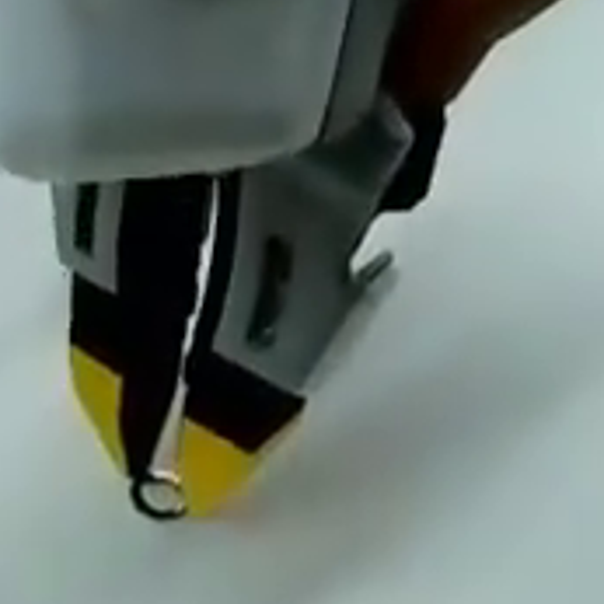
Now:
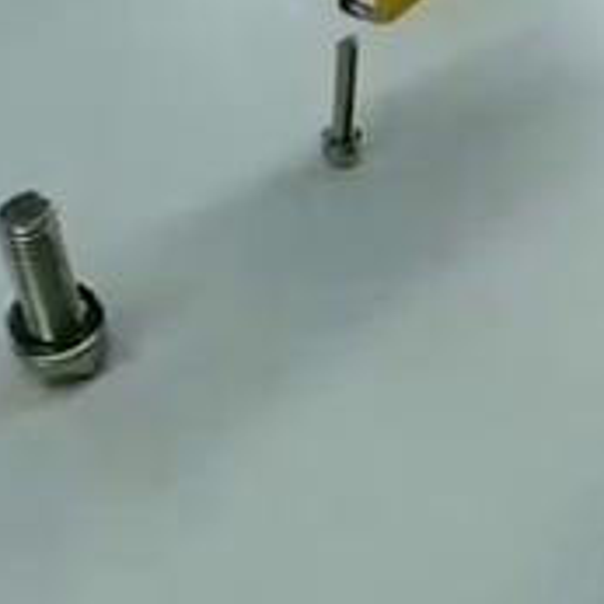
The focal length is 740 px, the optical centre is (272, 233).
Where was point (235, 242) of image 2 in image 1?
hidden
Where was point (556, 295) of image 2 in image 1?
[573, 281]
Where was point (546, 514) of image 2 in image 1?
[543, 481]
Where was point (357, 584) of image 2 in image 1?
[357, 527]
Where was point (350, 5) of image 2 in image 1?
out of view
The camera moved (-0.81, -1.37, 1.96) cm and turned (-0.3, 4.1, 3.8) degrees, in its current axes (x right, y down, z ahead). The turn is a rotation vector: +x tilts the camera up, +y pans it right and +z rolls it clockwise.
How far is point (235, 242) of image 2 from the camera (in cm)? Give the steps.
Match in image 1: hidden, so can't triangulate
Estimated depth ≈ 30.6 cm
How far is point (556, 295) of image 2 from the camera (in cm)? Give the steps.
Match in image 1: (573, 281)
Lens distortion: too large to triangulate
Estimated depth ≈ 28.4 cm
